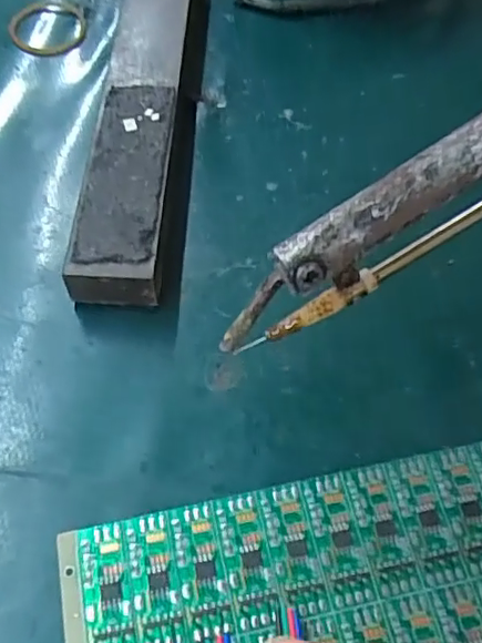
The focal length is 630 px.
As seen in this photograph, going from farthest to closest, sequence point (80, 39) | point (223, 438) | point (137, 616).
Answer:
point (80, 39) → point (223, 438) → point (137, 616)

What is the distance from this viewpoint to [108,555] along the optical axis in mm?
166

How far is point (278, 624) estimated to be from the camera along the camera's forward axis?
160 millimetres

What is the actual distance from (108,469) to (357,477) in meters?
0.069

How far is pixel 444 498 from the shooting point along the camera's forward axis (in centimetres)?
17.6

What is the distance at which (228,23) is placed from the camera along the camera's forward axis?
28.2 cm

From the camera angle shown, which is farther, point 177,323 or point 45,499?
point 177,323

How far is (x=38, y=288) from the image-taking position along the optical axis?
20.6 cm

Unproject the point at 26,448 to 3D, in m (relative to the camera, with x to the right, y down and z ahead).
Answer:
(-0.061, 0.036, 0.180)

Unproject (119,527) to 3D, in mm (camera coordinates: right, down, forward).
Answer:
(-32, 54, 169)

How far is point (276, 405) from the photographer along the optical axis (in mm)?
192

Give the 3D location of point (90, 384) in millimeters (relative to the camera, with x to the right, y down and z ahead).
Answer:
(-46, 19, 194)

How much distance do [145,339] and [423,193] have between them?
98 mm

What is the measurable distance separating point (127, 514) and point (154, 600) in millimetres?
22

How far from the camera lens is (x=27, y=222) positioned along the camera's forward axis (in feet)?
0.725

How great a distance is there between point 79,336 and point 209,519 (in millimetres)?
71

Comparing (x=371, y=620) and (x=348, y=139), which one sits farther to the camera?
(x=348, y=139)

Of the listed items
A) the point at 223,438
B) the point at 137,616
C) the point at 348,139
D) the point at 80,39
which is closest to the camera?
the point at 137,616

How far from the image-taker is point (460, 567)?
0.168 meters

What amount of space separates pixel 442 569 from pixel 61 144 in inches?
7.46

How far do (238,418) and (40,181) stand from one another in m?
0.116

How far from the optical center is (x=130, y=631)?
15.8 cm
